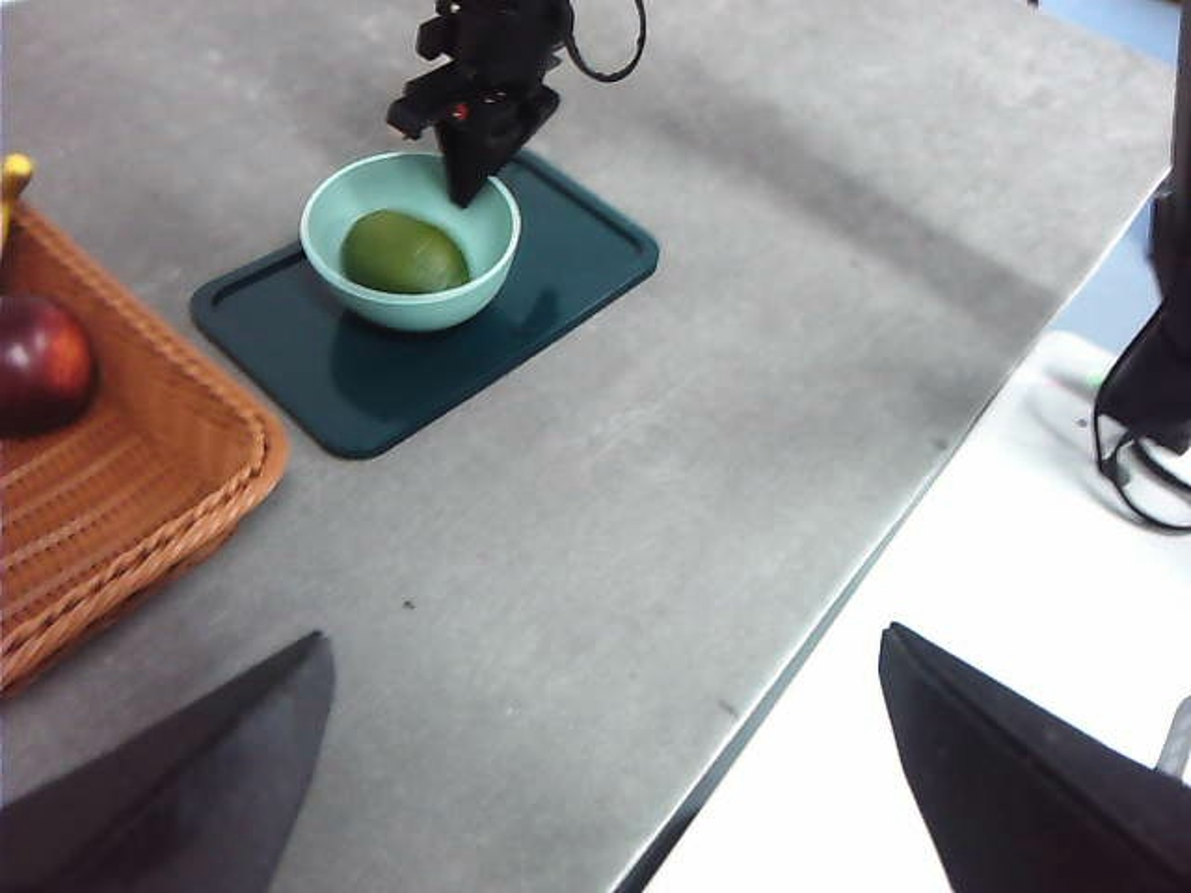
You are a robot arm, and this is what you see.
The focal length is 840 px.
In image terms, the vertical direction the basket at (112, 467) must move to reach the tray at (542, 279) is up.
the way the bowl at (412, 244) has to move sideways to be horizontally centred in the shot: right.
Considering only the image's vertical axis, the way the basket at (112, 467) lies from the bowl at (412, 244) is down.
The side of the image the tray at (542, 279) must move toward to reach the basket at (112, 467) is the left.
